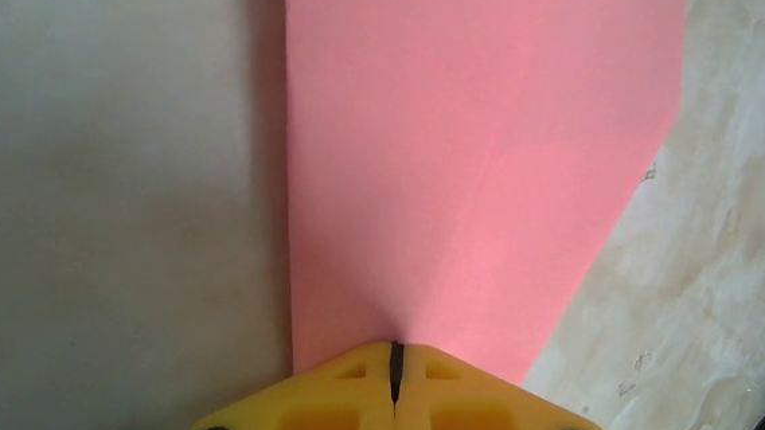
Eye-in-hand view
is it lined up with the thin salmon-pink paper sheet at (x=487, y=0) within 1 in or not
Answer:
no
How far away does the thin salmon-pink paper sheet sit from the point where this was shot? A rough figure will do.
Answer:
3 in
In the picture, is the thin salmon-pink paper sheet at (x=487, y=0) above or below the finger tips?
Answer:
above
